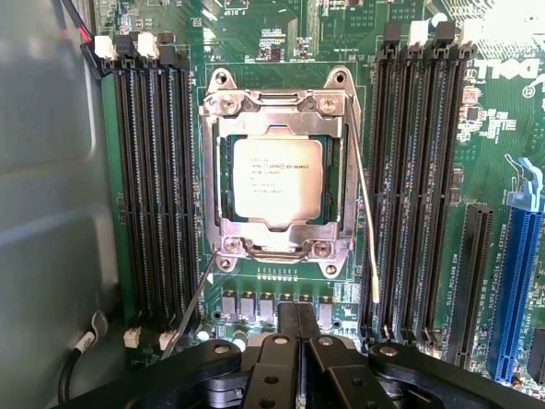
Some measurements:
Of the green motherboard located at x=250, y=44 and the surface at x=217, y=330, which lies nearer to the camera?
the green motherboard located at x=250, y=44
Along the viewing direction, how far away is the surface at x=363, y=327?
190 mm
Judge whether the small flat square cpu located at x=277, y=178 lies more than 400 mm away from the camera.
no
Tell me how far into the scene the surface at x=490, y=233 sits, measured from the camera.
168 mm
Check the photo: how much farther is the surface at x=177, y=4 than the surface at x=35, y=14?
28 mm
Please give distance of the surface at x=363, y=327 from the small flat square cpu located at x=277, y=178.
91 mm
